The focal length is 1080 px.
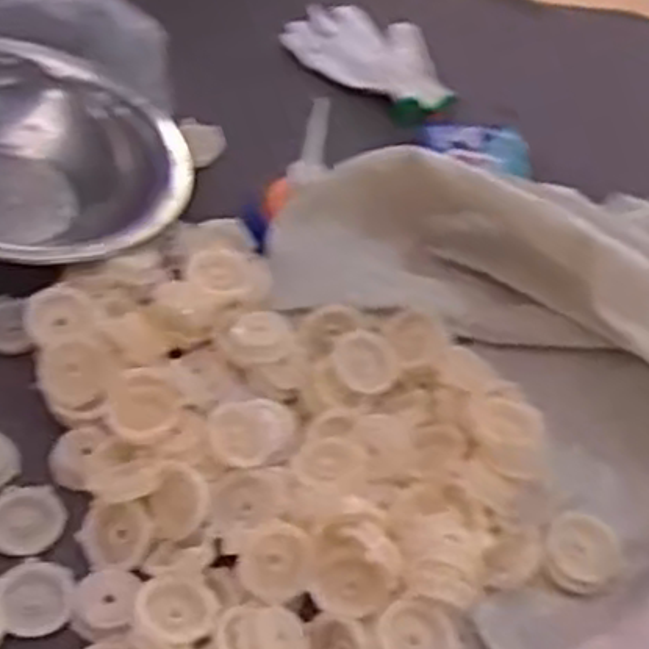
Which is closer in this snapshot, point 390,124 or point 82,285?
point 82,285

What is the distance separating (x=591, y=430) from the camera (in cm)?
97.3

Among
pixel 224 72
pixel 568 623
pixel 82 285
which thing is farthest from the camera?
pixel 224 72

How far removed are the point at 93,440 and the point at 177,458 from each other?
75 millimetres

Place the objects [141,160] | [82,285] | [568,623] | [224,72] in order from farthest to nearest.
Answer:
[224,72] → [141,160] → [82,285] → [568,623]

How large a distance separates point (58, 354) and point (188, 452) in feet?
0.453

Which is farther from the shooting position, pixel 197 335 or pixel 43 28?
pixel 43 28

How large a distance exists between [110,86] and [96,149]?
0.224ft

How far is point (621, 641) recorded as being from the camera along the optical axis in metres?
0.697

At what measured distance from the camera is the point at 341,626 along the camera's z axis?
29.33 inches

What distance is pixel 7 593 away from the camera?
2.490 feet

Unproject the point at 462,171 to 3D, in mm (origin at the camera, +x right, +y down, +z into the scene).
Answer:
(113, -126, 891)

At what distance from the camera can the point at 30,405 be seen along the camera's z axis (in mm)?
879

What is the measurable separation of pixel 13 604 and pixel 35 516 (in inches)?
2.81

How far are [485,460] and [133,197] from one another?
40.4 centimetres

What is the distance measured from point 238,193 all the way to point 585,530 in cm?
46.5

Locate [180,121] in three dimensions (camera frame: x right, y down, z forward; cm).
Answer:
(-14.6, -20.6, 109.4)

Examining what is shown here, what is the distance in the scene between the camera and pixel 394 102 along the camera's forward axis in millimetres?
1166

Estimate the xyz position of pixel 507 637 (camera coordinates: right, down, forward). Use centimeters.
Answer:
(13.2, 22.6, 78.1)

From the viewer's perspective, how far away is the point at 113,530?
787 mm

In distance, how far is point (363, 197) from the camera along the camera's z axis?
36.98 inches

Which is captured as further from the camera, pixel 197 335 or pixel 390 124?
pixel 390 124

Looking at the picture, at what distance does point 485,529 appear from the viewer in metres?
0.789
